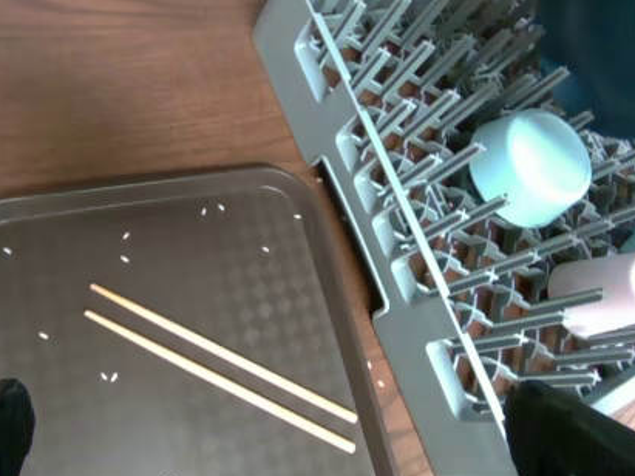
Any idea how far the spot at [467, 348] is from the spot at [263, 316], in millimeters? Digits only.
161

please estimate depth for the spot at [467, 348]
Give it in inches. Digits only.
14.8

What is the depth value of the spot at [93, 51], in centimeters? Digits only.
43.5

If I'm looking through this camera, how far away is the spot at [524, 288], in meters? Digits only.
0.540

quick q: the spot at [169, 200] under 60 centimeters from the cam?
yes

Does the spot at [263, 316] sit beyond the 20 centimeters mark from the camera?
yes

